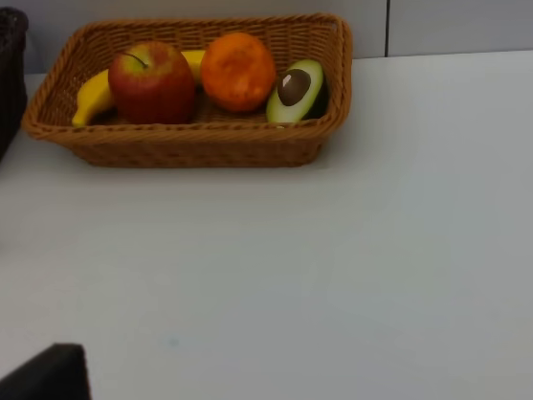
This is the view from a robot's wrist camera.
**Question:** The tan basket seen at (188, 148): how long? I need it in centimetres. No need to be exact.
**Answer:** 29 cm

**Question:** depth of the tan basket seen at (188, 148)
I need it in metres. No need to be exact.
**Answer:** 0.52 m

